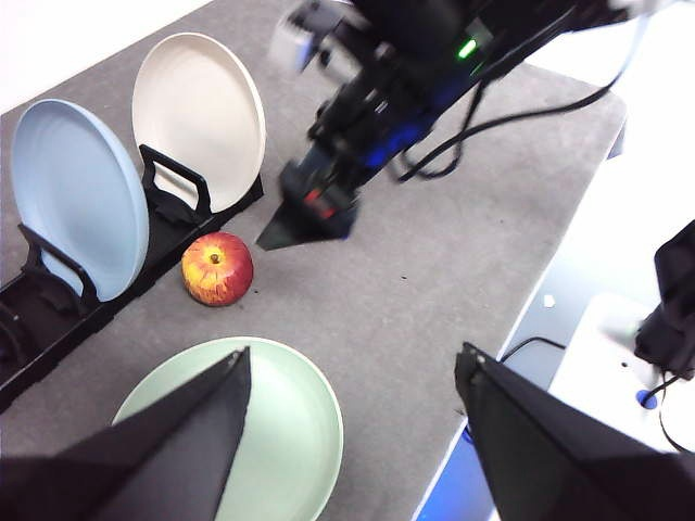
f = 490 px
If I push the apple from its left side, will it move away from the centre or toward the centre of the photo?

toward the centre

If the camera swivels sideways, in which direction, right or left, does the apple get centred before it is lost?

left

